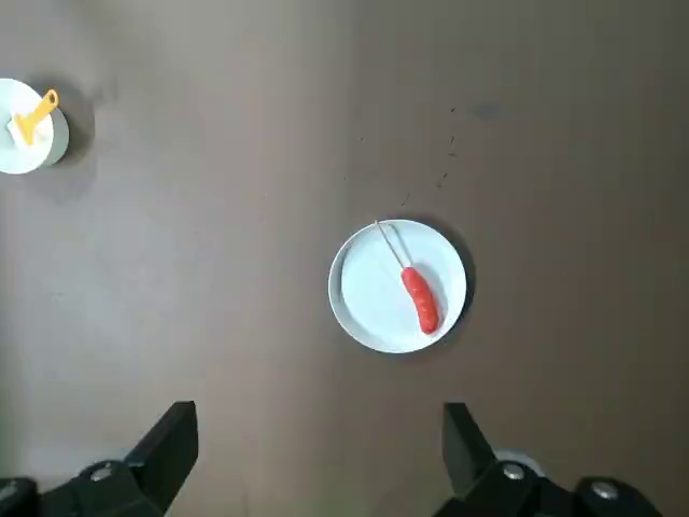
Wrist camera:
How far does the flat white plate near (366, 307) lie from the point of view of this shot in m?
Answer:
0.579 meters
How much is the distance from the flat white plate near (366, 307) to point (106, 242) in m?
Answer:
0.387 meters
From the camera, how far is the small red sausage near (420, 297) in m?
Answer:
0.547 meters
